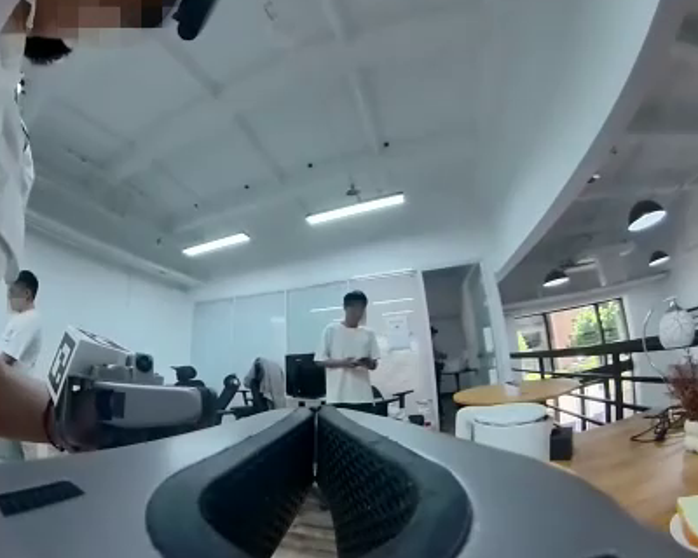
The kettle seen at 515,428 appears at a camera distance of 0.4 m.
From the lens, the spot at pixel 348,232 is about 4.4 m away.
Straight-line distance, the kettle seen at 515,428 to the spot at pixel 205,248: 4.1 m.
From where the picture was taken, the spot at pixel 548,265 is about 5.5 m away.
